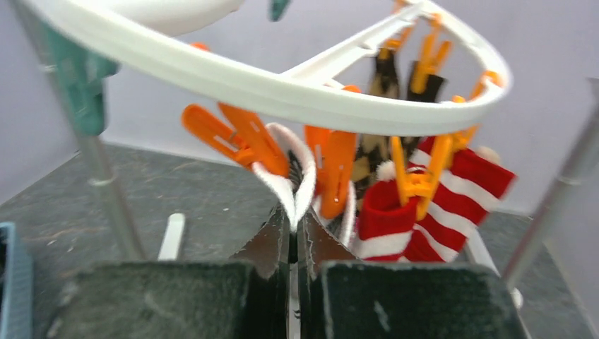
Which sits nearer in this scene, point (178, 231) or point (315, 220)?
point (315, 220)

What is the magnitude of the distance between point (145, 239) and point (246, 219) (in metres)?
0.194

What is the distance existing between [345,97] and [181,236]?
534mm

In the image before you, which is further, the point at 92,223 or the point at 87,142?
the point at 92,223

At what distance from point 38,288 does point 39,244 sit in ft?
0.357

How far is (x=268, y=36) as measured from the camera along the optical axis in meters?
0.604

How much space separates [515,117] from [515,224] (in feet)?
0.734

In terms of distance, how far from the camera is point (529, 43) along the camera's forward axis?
50.4 cm

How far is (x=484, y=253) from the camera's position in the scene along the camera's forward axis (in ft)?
1.792

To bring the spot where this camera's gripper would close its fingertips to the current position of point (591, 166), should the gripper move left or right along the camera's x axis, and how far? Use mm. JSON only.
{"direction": "right", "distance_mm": 312}

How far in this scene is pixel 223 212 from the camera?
2.098 ft

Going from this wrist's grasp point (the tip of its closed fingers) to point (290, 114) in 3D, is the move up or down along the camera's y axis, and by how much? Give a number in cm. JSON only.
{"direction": "up", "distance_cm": 3.7}

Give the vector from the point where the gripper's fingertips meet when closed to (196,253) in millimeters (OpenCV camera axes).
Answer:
(-185, 134, 407)

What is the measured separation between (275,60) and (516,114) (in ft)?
1.561

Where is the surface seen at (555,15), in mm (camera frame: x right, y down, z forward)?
(404, -244, 476)

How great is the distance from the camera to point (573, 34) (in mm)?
484

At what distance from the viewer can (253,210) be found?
2.128 feet

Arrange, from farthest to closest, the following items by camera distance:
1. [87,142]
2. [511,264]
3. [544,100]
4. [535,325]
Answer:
[544,100] → [535,325] → [511,264] → [87,142]

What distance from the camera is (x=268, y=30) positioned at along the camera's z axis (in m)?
0.597

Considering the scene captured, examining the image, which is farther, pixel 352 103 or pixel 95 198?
pixel 95 198

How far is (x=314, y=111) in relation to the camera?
0.360 ft

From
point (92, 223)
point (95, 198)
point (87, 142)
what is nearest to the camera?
point (87, 142)

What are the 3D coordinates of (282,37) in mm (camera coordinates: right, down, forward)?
(-31, -261, 598)

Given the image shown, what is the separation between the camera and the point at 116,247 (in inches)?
22.15

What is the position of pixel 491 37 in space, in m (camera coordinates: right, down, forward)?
(0.327, -0.226, 0.512)

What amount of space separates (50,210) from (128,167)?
183 mm

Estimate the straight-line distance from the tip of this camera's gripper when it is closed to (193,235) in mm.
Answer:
495
